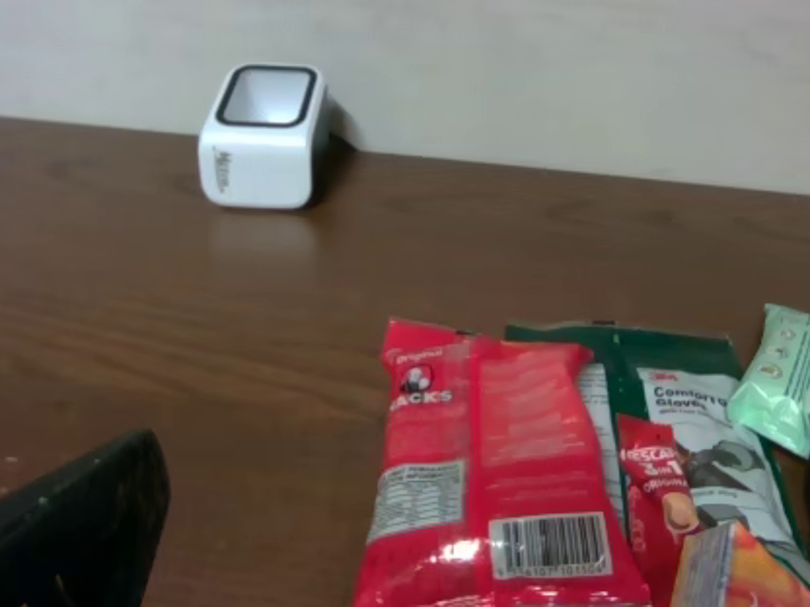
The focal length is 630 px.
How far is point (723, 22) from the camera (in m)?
0.53
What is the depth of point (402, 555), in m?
0.24
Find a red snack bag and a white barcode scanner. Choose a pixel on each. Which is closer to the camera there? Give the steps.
Red snack bag: pixel (661, 499), depth ≈ 26.7 cm
White barcode scanner: pixel (265, 127), depth ≈ 49.5 cm
Depths: 26.7 < 49.5
Answer: red snack bag
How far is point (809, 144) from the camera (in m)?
0.57
